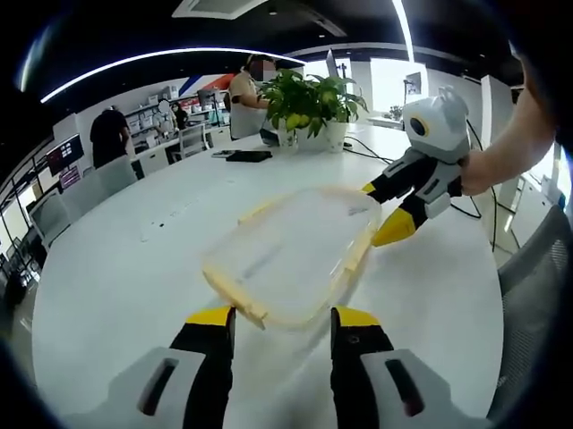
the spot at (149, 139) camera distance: 379.7 centimetres
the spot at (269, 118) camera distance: 64.9 centimetres
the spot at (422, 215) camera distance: 14.8 centimetres
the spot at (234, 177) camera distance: 49.6 centimetres
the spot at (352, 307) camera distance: 16.8 centimetres
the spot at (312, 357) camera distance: 13.0 centimetres
